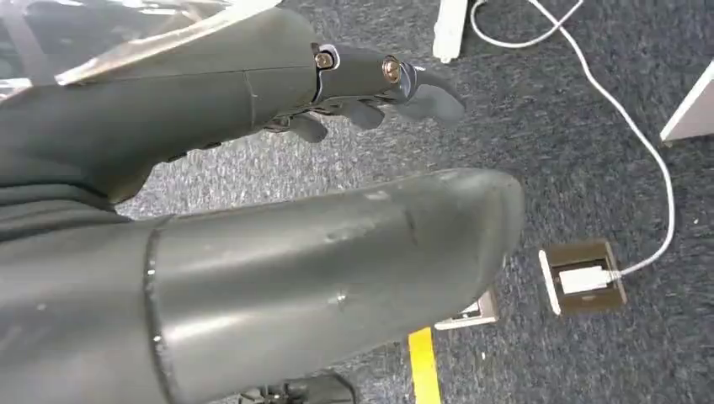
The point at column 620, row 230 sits 626 mm from the camera.
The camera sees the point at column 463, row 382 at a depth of 630 mm.
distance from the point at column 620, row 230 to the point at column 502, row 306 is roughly 245 mm
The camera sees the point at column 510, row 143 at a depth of 693 mm.
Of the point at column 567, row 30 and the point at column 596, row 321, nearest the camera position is the point at column 596, row 321.
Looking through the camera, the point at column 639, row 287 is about 604 mm away.
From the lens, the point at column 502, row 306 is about 640 mm away.
